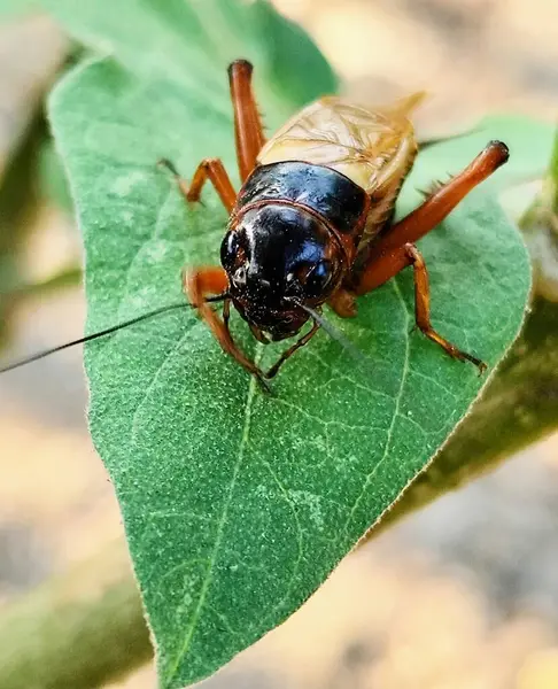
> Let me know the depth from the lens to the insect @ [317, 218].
Looks like 3 in.
